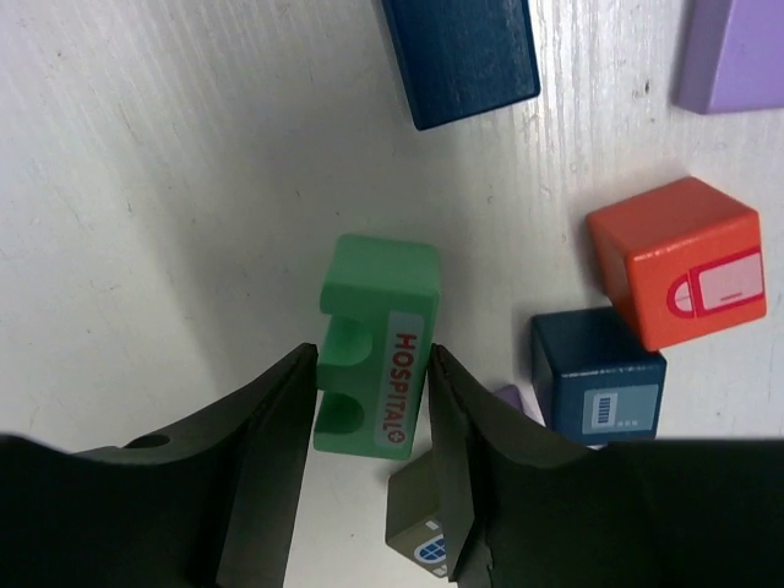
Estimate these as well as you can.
Input: Making a two-panel strip of the purple block at x=733, y=66 and the green block at x=382, y=284 arranged as they are in the photo, which panel goes on the right, the purple block at x=733, y=66 or the green block at x=382, y=284?
Output: the purple block
Input: If the camera were pointing due south, would the green block at x=382, y=284 be east or west of the purple block at x=733, y=66?
Output: east
Input: A graduated filter darkens the photo progressively toward its bottom edge. Which of the blue block at x=467, y=54 or the green block at x=382, y=284 gets darkened more?
Output: the green block
Input: If the image were displayed upside down on a monitor, which of the green block at x=382, y=284 or the blue block at x=467, y=54 would a viewer see further down the screen?
Output: the blue block
